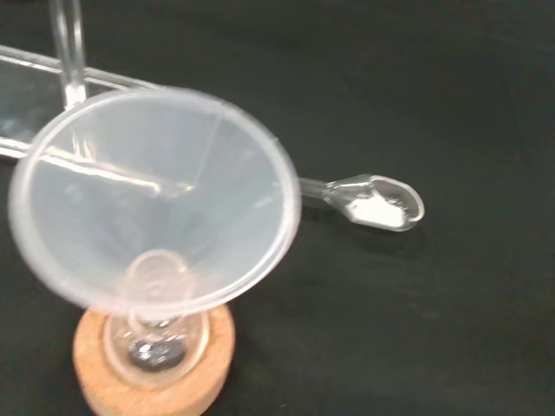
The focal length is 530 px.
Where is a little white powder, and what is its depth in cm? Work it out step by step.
Pixel: (383, 211)
Edges: (352, 203), (405, 216)
Size in the image = √((405 - 352)² + (216 - 203)²) = 55 px
True size ≈ 4.1 cm
Distance = focal length · true size / size in the image = 530 · 4.1 / 55 = 39.5 cm
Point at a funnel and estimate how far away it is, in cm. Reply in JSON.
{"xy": [156, 191], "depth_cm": 21.8}
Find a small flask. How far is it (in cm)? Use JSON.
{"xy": [156, 347], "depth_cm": 25.7}
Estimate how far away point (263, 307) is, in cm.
32.8
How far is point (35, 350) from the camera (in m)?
0.286
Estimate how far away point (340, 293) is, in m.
0.345
